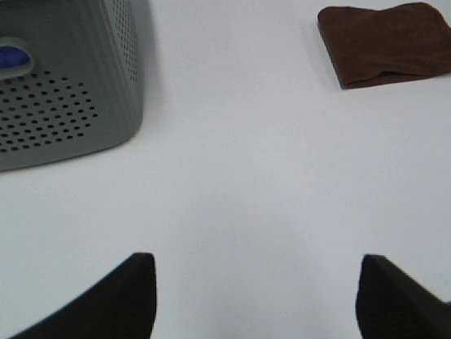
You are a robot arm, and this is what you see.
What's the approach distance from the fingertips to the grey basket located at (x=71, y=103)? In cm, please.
27.1 cm.

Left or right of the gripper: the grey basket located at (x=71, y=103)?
Left.

